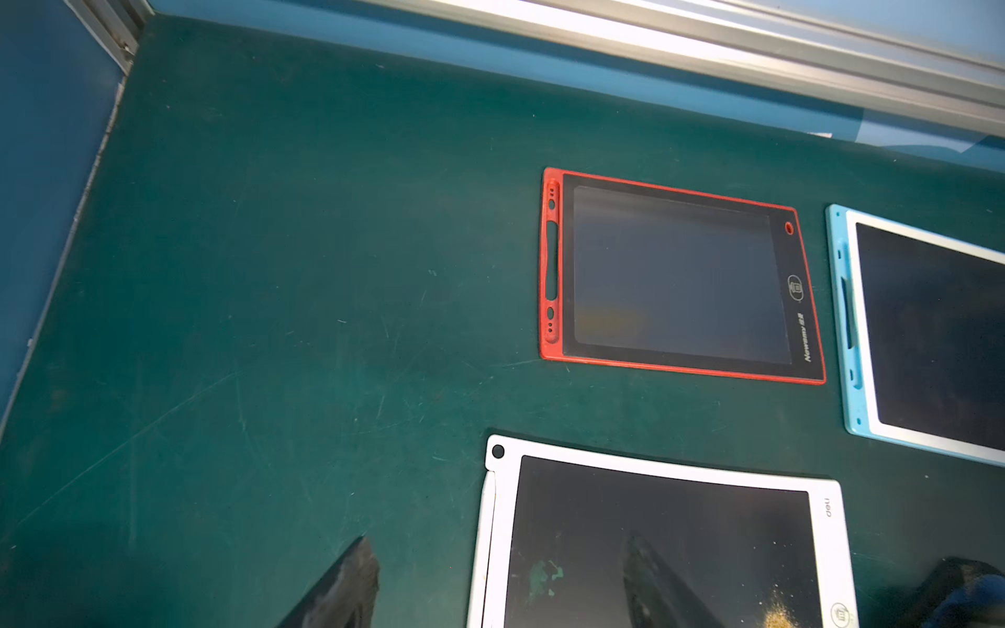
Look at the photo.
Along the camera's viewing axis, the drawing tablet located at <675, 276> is 27 cm out.
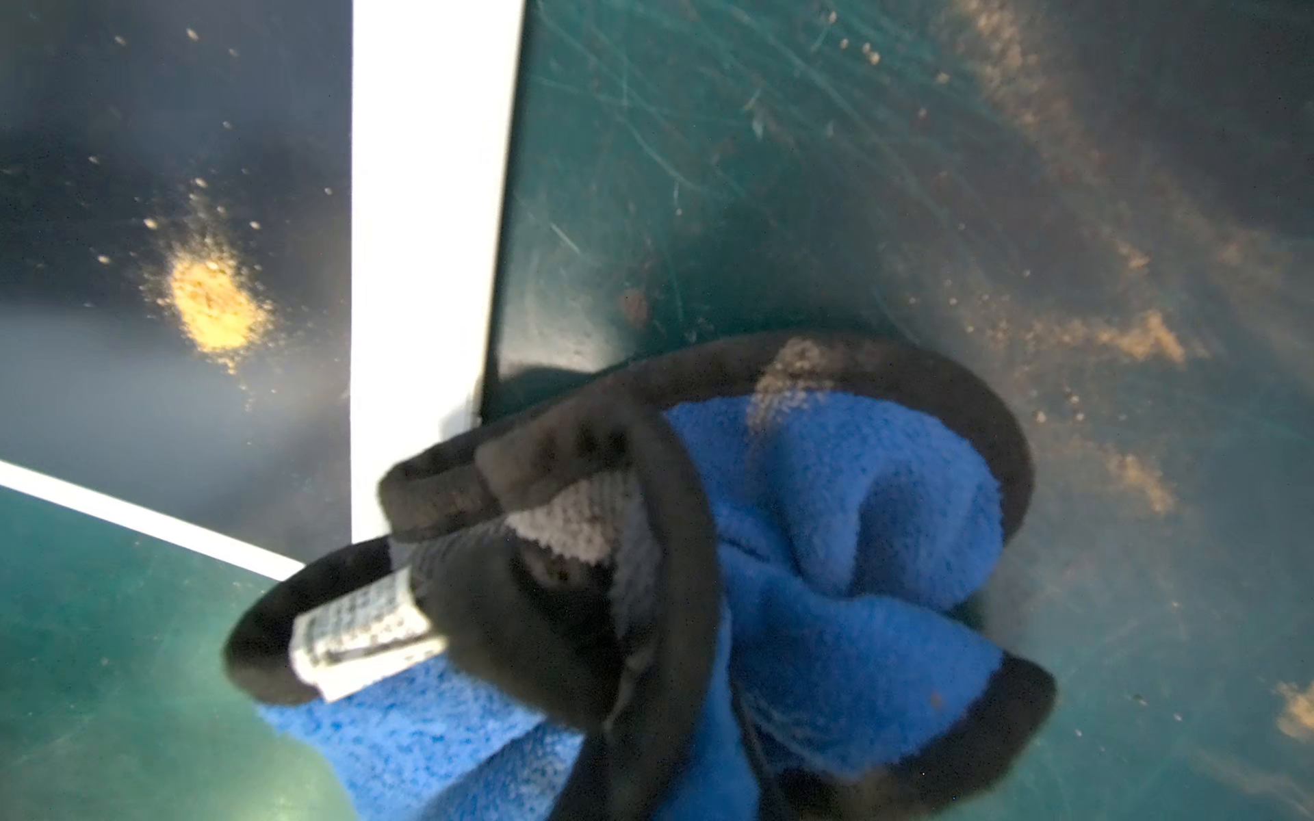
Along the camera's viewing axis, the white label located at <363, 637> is 8 cm out.
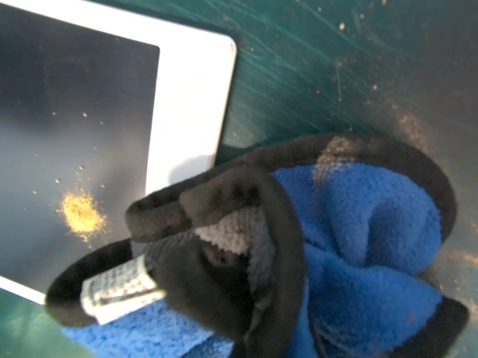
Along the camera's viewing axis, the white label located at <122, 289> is 8 cm out.
